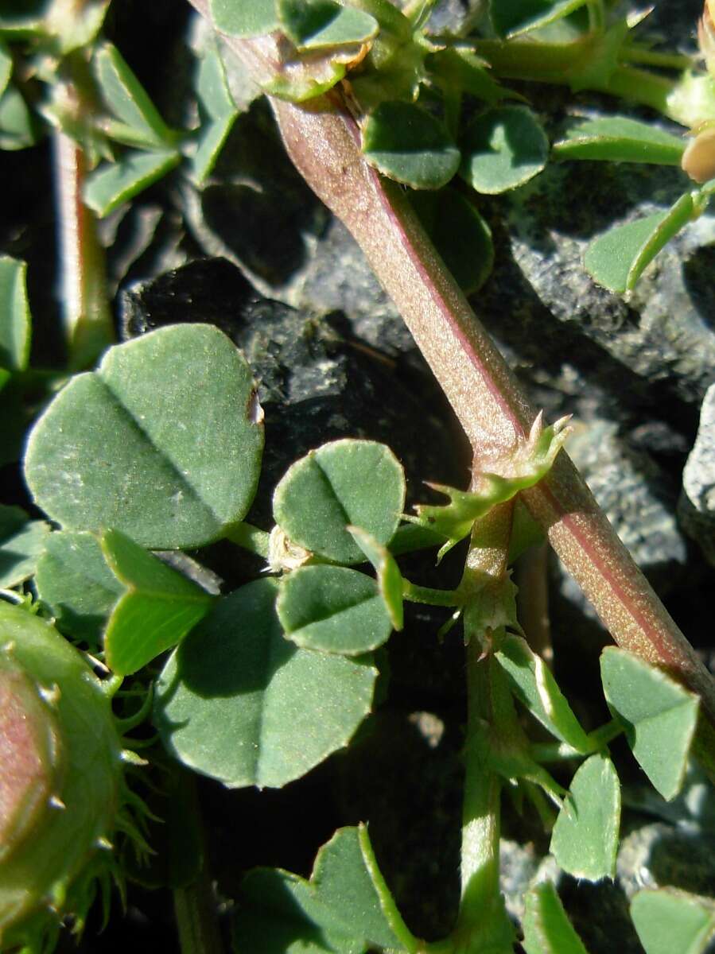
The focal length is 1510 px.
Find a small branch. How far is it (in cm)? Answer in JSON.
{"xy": [79, 259], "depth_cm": 6.8}
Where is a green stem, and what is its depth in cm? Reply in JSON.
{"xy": [430, 595], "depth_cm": 5.2}
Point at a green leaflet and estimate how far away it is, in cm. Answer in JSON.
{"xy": [153, 440], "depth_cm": 5.4}
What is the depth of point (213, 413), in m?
0.053
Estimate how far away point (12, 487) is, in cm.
6.5
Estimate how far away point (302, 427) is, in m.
0.061
